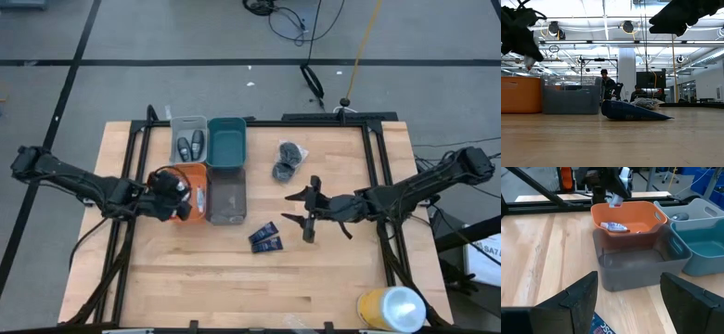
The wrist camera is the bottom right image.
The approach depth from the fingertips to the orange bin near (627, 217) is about 17 in.
